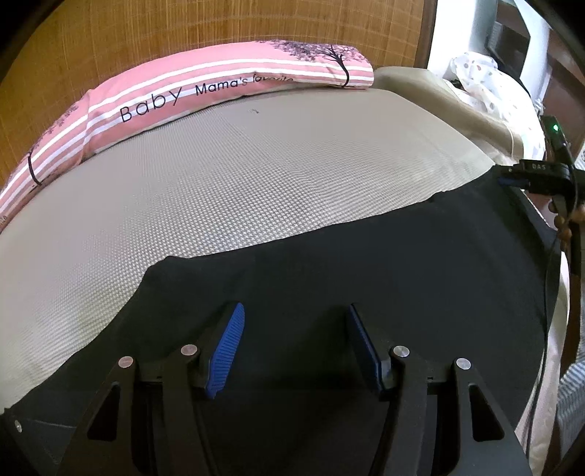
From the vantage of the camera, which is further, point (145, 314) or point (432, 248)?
point (432, 248)

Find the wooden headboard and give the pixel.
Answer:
(183, 37)

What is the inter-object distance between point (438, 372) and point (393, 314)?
0.06 metres

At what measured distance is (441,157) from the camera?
26.1 cm

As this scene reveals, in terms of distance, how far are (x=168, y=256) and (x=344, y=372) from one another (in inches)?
5.38

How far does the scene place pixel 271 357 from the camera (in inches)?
4.35

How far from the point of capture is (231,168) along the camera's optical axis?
0.21m

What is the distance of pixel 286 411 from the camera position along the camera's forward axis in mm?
93

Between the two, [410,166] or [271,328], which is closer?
[271,328]

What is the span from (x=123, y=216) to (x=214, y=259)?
0.390 feet

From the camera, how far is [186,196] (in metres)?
0.18

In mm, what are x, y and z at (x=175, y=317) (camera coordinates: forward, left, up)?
(115, 70, -42)

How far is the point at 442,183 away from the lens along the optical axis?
0.22 metres

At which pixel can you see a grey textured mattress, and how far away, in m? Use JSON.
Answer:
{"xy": [238, 176], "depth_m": 0.203}

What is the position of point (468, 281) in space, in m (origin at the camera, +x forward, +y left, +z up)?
(0.140, -0.142, -0.029)

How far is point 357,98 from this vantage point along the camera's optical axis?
1.169ft

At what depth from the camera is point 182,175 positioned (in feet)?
0.66

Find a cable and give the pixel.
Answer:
(545,311)

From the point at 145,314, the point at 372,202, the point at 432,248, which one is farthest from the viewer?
the point at 372,202

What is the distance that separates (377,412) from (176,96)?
1.301 feet
